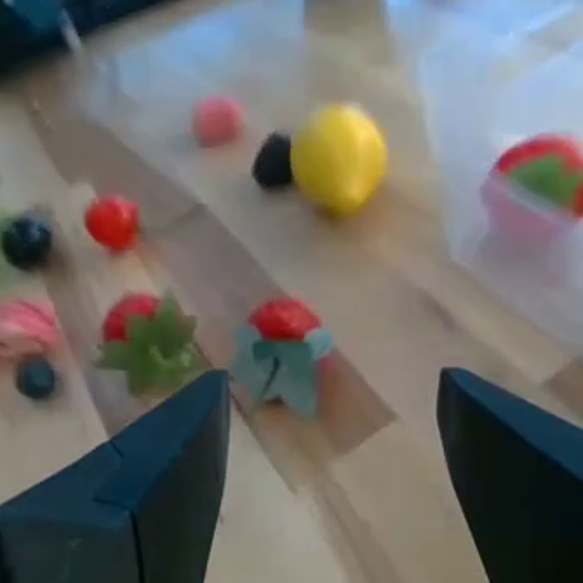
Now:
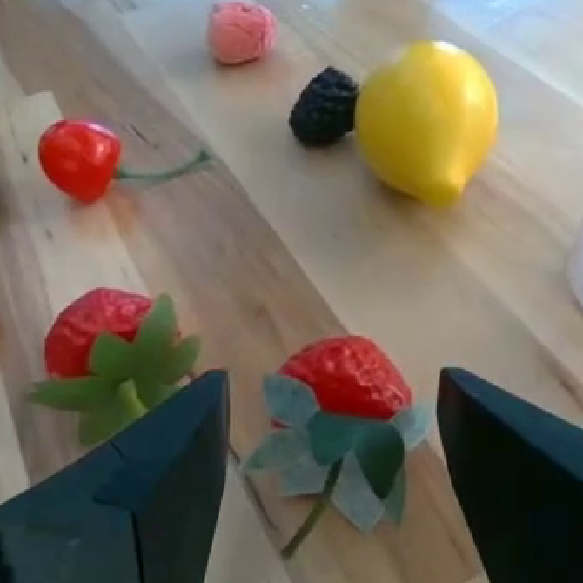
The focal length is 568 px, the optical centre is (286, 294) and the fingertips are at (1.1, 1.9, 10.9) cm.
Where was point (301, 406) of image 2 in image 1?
[252, 339]
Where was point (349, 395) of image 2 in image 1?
[277, 328]
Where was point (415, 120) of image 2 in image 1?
[324, 158]
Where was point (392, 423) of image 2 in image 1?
[305, 341]
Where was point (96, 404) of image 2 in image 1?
[135, 365]
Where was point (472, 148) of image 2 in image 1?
[367, 171]
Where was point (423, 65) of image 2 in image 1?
[329, 118]
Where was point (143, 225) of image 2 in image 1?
[159, 260]
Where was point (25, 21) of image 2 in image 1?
[66, 135]
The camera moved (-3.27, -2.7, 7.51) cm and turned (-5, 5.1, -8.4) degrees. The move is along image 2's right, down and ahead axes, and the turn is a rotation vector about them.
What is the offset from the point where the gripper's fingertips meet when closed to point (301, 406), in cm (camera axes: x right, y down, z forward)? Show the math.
In image 1: (252, 339)
Lens distortion: small
Without the rotation = (252, 339) rotated by (5, -5.1, 8.4) degrees = (199, 280)
Disparity in y = 280 − 406 = -126 px
Pixels from centre = 280 − 294 = -14 px
Depth = (focal length × move down − pixels from centre × move ahead) / disparity = (568 × (-2.7) − (-14) × 7.51) / (-126) = (-1533.6 − (-105.14)) / (-126) = -1428.46 / (-126) = 11.3 cm
Right of the camera = (x − centre x) × depth / focal length = (301 − 286) × 11.3 / 568 = 0.3 cm
Down from the camera = (y − centre y) × depth / focal length = (406 − 294) × 11.3 / 568 = 2.2 cm
From the fingertips = (right, down, depth) − fingertips = (0.3, 2.2, 11.3) − (1.1, 1.9, 10.9) = (-0.8, 0.3, 0.4) cm
Would closing now pinch that exact spot? yes
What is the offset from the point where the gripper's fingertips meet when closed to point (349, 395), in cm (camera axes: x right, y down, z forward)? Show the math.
In image 1: (277, 328)
Lens distortion: small
Without the rotation = (277, 328) rotated by (5, -5.1, 8.4) degrees = (225, 273)
Disparity in x = 225 − 349 = -124 px
Pixels from centre = 225 − 286 = -61 px
Depth = (focal length × move right − pixels from centre × move ahead) / disparity = (568 × (-3.27) − (-61) × 7.51) / (-124) = (-1857.36 − (-458.11)) / (-124) = -1399.25 / (-124) = 11.3 cm
Right of the camera = (x − centre x) × depth / focal length = (349 − 286) × 11.3 / 568 = 1.3 cm
Down from the camera = (y − centre y) × depth / focal length = (395 − 294) × 11.3 / 568 = 2.0 cm
From the fingertips = (right, down, depth) − fingertips = (1.3, 2.0, 11.3) − (1.1, 1.9, 10.9) = (0.2, 0.1, 0.4) cm
Would closing now pinch that exact spot? yes
